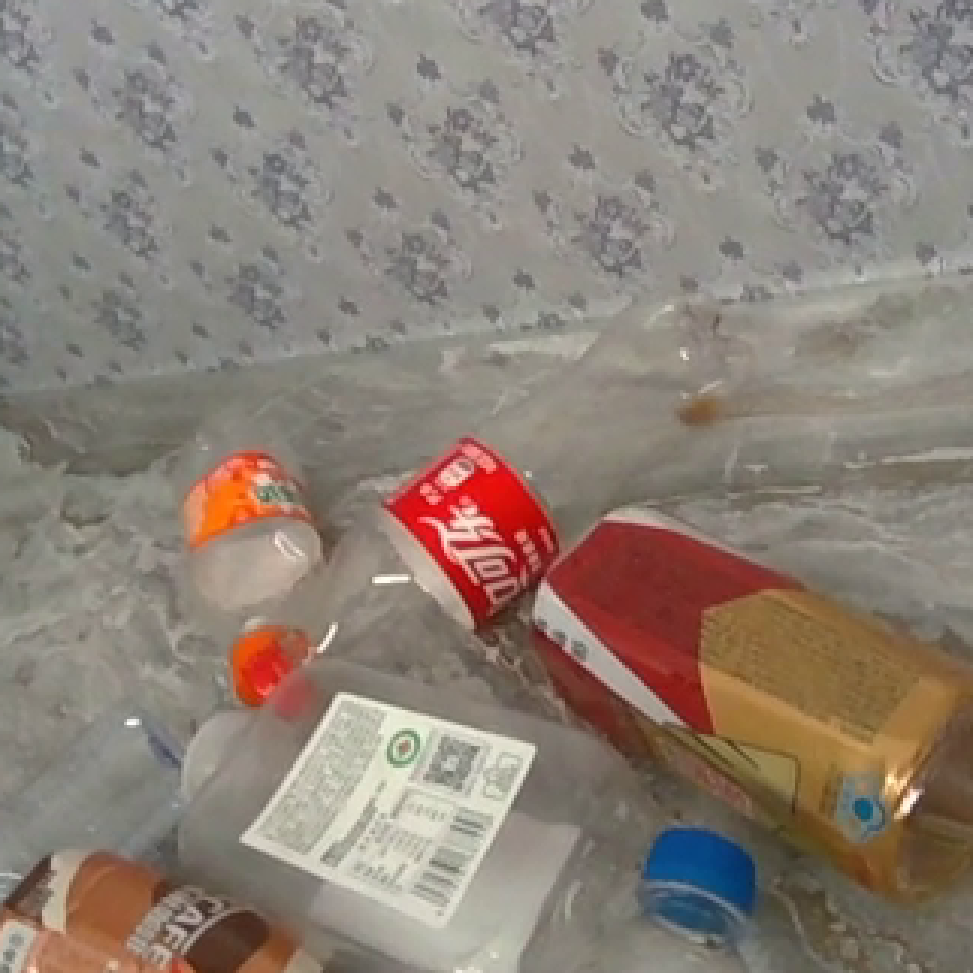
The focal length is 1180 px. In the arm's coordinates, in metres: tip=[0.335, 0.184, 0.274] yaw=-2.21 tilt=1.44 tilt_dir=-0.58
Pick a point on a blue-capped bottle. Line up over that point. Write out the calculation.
Blue-capped bottle: pixel (693, 883)
Spot straight below the gripper: below the picture
Error right in the picture ~ -0.022 m
Error up in the picture ~ 0.130 m
Picture right, in the arm's axes = (cos(yaw), sin(yaw)) = (cos(-2.21), sin(-2.21)) = (-0.597, -0.803)
Picture up, in the arm's axes = (-sin(yaw), cos(yaw)) = (0.803, -0.597)
Move = error right * picture right + error up * picture up = -0.022 * (-0.597, -0.803) + 0.130 * (0.803, -0.597) = (0.118, -0.060) m
Goal = tip + move = (0.335, 0.184) + (0.118, -0.060) = (0.453, 0.124) m
Distance to move = sqrt(0.118**2 + (-0.060)**2) = 0.132 m
Already lined up (within 0.02 m)? 0.132 >= 0.02, so no
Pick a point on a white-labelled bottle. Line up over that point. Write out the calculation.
White-labelled bottle: pixel (394, 805)
Spot straight below the gripper: below the picture
Error right in the picture ~ -0.108 m
Error up in the picture ~ 0.177 m
Picture right, in the arm's axes = (cos(yaw), sin(yaw)) = (cos(-2.21), sin(-2.21)) = (-0.597, -0.803)
Picture up, in the arm's axes = (-sin(yaw), cos(yaw)) = (0.803, -0.597)
Move = error right * picture right + error up * picture up = -0.108 * (-0.597, -0.803) + 0.177 * (0.803, -0.597) = (0.207, -0.019) m
Goal = tip + move = (0.335, 0.184) + (0.207, -0.019) = (0.542, 0.165) m
Distance to move = sqrt(0.207**2 + (-0.019)**2) = 0.208 m
Already lined up (within 0.02 m)? 0.208 >= 0.02, so no
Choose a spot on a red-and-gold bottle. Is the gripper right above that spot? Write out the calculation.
Red-and-gold bottle: pixel (769, 684)
Spot straight below the gripper: below the picture
Error right in the picture ~ 0.013 m
Error up in the picture ~ 0.168 m
Picture right, in the arm's axes = (cos(yaw), sin(yaw)) = (cos(-2.21), sin(-2.21)) = (-0.597, -0.803)
Picture up, in the arm's axes = (-sin(yaw), cos(yaw)) = (0.803, -0.597)
Move = error right * picture right + error up * picture up = 0.013 * (-0.597, -0.803) + 0.168 * (0.803, -0.597) = (0.127, -0.111) m
Goal = tip + move = (0.335, 0.184) + (0.127, -0.111) = (0.462, 0.073) m
Distance to move = sqrt(0.127**2 + (-0.111)**2) = 0.169 m
Lined up (within 0.02 m)? 0.169 >= 0.02, so no
